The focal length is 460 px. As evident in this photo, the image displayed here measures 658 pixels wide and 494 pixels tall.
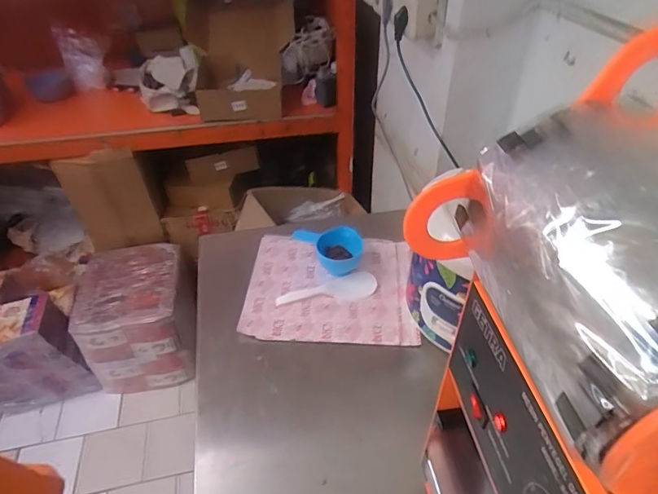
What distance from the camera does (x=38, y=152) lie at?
1760mm

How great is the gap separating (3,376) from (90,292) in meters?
0.395

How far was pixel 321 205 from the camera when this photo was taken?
1695 mm

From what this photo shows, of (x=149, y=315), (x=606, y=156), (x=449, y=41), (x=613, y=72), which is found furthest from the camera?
(x=149, y=315)

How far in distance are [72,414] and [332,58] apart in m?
1.651

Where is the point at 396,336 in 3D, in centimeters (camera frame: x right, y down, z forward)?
(11.2, 14.9, 76.4)

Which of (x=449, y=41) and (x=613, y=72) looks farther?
(x=449, y=41)

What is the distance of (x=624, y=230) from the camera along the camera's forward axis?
0.158m

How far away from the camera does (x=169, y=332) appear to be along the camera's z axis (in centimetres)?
154.6

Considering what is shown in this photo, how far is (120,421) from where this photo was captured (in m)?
1.653

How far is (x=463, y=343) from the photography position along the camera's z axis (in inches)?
15.05

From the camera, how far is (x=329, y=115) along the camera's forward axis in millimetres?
1612

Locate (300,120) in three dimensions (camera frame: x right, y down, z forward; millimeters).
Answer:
(-97, -437, 1576)

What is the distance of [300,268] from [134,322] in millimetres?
888

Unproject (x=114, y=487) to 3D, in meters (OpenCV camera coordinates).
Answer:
(-0.695, 0.779, 1.479)

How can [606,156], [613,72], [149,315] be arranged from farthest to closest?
1. [149,315]
2. [613,72]
3. [606,156]

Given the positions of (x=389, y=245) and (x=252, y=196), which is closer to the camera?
(x=389, y=245)

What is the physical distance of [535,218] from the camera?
0.610ft

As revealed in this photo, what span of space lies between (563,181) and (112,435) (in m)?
1.812

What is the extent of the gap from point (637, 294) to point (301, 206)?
1.566m

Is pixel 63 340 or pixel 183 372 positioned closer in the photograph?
pixel 63 340

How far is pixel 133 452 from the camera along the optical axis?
1562mm

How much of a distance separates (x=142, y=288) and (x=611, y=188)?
66.10 inches
